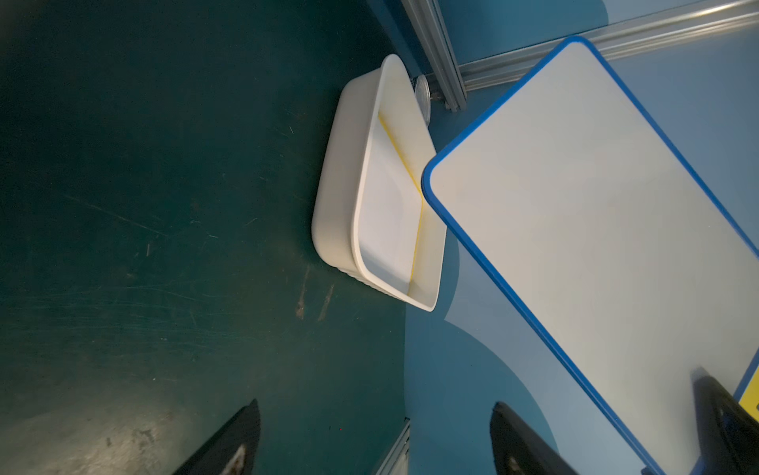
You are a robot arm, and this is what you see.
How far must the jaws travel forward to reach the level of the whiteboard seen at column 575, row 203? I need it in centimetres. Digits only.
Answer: 14
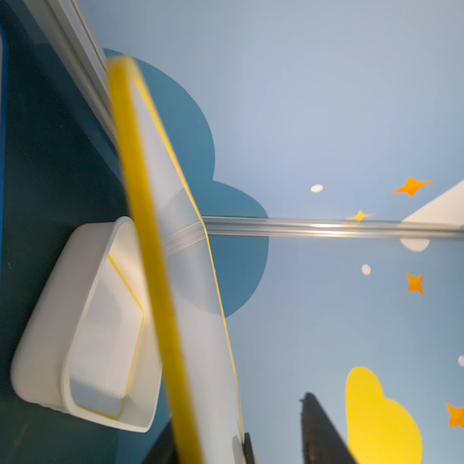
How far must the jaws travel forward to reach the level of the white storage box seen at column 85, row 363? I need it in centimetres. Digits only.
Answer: 21
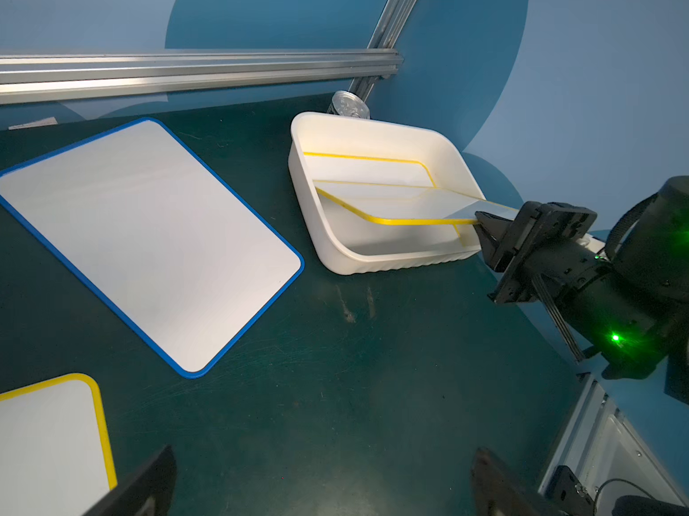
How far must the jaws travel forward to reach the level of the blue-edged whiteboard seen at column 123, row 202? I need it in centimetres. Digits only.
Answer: 29
